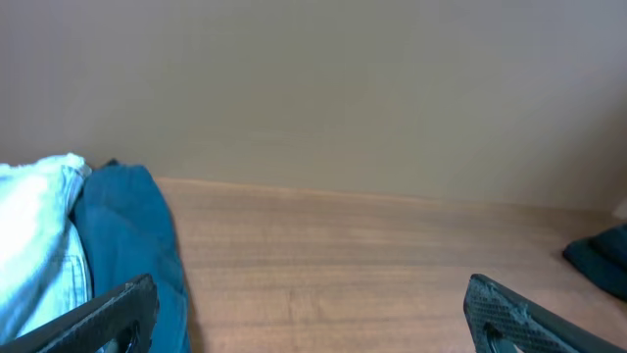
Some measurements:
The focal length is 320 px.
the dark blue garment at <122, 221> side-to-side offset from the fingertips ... 22.8 cm to the left
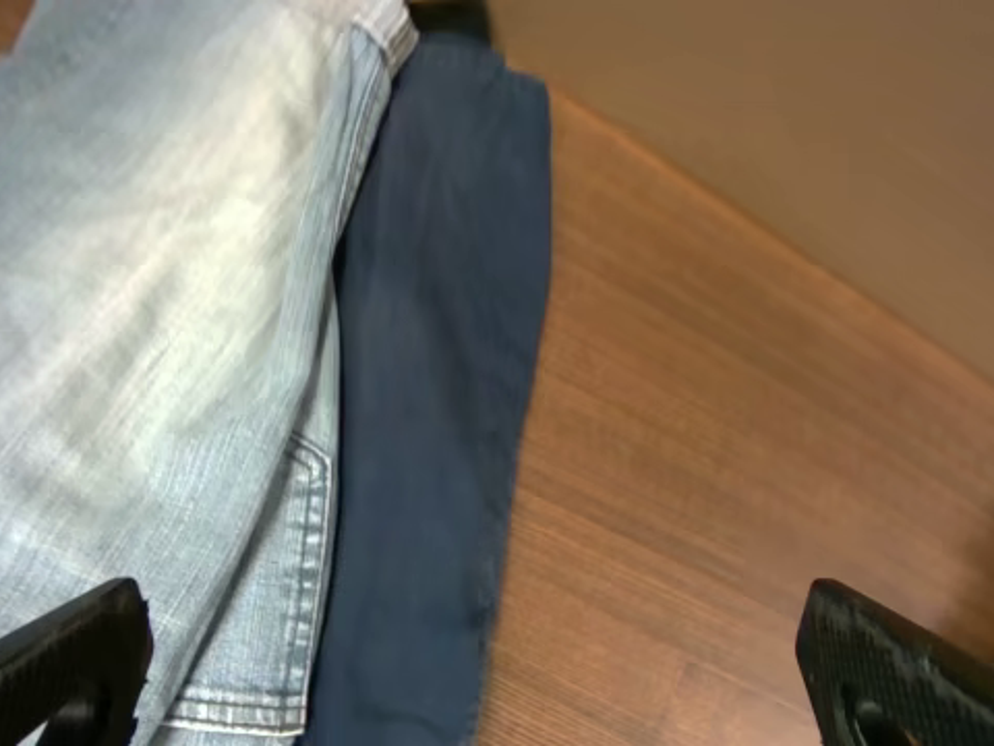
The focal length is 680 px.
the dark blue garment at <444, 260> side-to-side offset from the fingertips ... 1.8 cm to the left
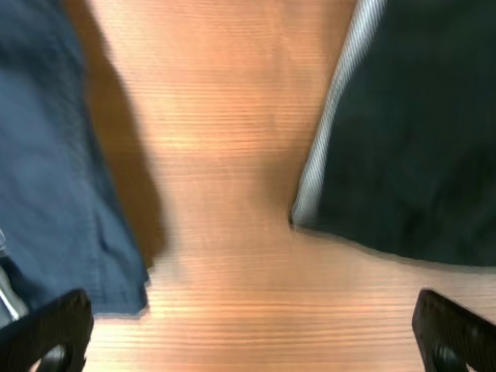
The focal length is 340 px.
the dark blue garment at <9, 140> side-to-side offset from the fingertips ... 12.3 cm to the left
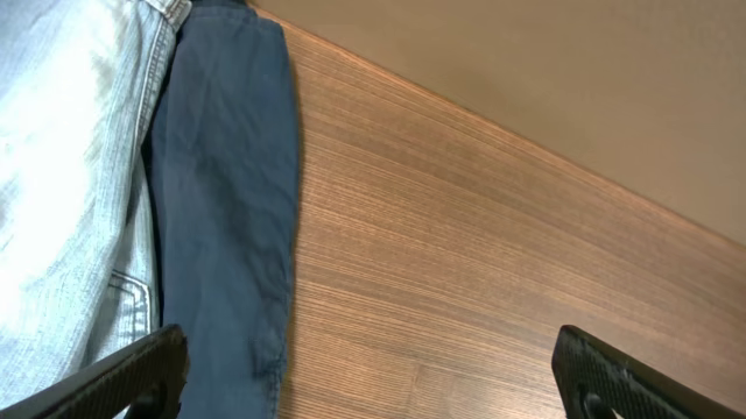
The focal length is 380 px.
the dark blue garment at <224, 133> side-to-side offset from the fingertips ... 11.9 cm to the left
